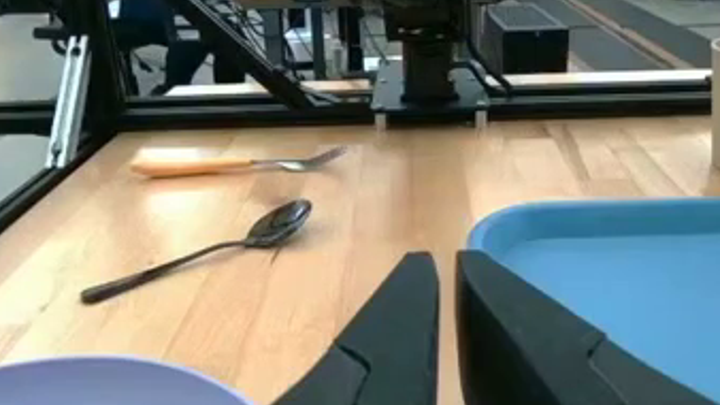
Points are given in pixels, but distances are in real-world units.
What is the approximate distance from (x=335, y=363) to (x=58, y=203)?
1.983 feet

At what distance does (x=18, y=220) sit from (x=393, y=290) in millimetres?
574

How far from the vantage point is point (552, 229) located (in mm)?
501

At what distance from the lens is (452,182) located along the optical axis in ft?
2.016

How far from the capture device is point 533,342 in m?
0.075

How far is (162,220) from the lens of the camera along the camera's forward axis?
0.570 metres

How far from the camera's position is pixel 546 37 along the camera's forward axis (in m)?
2.372

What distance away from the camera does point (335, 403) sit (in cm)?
6.2

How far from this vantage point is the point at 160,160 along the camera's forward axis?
2.158 ft

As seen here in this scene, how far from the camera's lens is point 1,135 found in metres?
0.795

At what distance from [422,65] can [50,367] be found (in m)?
0.502

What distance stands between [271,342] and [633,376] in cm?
36.4

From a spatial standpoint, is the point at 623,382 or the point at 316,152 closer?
the point at 623,382

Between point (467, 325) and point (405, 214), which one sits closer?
point (467, 325)

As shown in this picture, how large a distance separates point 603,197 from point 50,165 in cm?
51.6

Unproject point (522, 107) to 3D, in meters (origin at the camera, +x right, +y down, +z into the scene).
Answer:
(0.179, -0.104, 0.746)

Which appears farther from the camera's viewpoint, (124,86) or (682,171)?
(124,86)

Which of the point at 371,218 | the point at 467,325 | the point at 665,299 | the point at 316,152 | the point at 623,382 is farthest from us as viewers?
the point at 316,152

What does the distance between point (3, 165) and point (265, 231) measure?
376 millimetres

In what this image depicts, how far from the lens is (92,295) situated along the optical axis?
46.7 centimetres

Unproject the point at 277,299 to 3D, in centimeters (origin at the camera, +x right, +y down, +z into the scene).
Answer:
(-5.3, 6.3, 45.6)

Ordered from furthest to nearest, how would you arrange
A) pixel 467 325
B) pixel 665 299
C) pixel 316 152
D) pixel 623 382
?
pixel 316 152, pixel 665 299, pixel 467 325, pixel 623 382

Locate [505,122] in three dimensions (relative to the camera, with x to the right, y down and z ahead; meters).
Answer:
(0.161, -0.088, 0.751)
